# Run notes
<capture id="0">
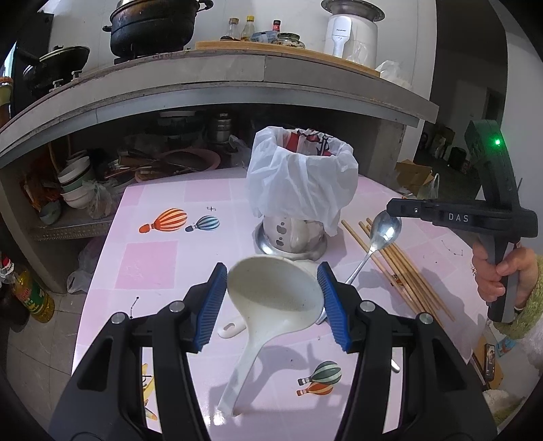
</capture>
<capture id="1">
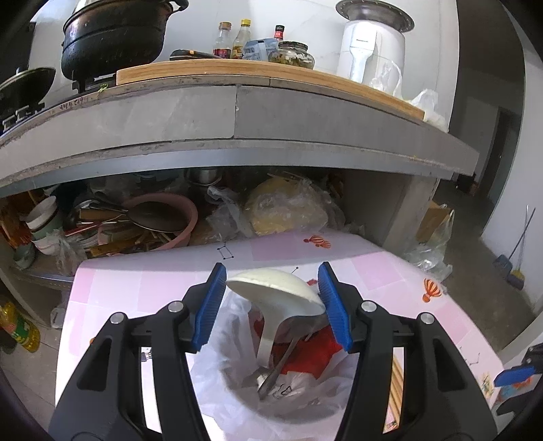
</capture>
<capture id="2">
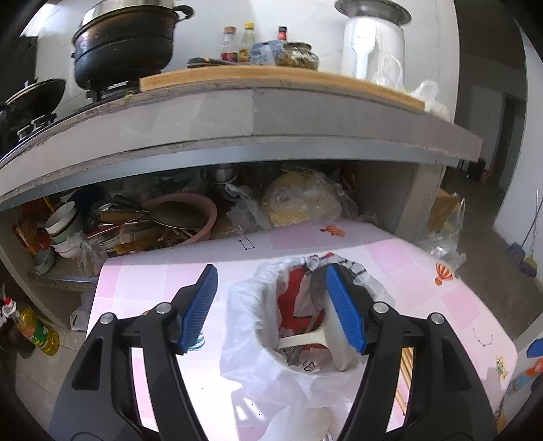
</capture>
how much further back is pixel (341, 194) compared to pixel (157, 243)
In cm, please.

16.4 centimeters

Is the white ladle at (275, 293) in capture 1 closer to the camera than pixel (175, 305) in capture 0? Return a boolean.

false

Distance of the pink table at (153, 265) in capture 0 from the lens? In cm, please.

27.0 centimeters

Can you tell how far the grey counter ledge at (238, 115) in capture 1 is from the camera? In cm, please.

18.9 centimeters

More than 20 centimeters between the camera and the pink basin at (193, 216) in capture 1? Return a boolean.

true

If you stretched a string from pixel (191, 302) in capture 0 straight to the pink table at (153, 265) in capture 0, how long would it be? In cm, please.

24.1 centimeters

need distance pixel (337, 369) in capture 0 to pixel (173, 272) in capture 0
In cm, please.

24.8 centimeters

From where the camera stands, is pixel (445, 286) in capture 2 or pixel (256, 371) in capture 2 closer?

pixel (256, 371) in capture 2

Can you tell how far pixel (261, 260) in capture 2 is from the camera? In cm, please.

37.4 centimeters

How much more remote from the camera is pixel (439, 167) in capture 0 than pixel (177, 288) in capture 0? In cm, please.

261.6 centimeters

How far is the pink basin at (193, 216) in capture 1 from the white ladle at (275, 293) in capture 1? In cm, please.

43.9 centimeters

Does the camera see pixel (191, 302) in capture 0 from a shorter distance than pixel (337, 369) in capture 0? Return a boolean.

true

